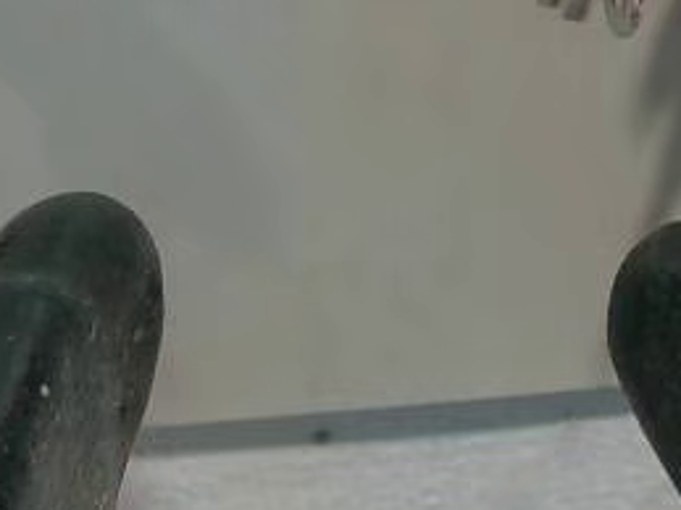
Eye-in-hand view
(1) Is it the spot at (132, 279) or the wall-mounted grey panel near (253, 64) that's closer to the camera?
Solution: The spot at (132, 279).
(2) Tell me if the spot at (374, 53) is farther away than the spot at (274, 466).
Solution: Nope.
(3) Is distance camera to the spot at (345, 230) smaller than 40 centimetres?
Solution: Yep.
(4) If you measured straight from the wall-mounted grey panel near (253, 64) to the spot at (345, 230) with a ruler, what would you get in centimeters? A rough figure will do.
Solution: 4 centimetres.
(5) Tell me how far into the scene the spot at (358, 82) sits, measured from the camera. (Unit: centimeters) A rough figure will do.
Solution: 22 centimetres.
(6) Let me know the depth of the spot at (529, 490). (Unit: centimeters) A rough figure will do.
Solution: 29 centimetres.
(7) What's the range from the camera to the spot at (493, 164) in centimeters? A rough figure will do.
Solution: 24 centimetres.
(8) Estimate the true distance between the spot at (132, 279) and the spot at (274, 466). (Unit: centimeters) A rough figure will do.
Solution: 18 centimetres.
